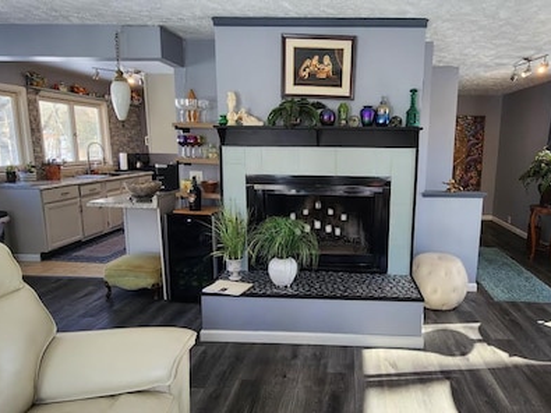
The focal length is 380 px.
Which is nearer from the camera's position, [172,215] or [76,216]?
[172,215]

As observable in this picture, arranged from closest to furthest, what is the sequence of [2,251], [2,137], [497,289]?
[2,251] < [497,289] < [2,137]

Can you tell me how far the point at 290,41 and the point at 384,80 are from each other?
2.62 ft

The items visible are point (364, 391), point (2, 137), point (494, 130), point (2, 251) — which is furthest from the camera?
point (494, 130)

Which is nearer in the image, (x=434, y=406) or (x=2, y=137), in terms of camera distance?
(x=434, y=406)

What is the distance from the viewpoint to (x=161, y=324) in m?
3.17

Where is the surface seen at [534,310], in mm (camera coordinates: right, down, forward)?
(2269, 910, 3005)

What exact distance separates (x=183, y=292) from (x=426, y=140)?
263 centimetres

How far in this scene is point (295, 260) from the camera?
290 cm

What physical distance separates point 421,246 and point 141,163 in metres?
5.11

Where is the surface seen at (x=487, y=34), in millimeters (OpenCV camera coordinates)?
(1754, -1426, 2896)

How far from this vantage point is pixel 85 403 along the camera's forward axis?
1.50m

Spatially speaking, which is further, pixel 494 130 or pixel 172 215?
pixel 494 130

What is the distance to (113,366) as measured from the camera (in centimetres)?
154

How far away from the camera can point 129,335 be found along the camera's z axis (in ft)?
5.52

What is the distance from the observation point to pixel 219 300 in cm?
279

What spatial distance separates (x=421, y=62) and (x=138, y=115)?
5632 mm

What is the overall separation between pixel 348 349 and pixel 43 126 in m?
5.22

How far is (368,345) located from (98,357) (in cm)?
174

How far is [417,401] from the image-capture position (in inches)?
79.4

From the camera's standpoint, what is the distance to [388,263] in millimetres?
3104

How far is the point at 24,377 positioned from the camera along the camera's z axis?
4.87 feet

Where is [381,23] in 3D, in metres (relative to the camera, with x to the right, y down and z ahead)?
(0.83, -1.42, 2.83)
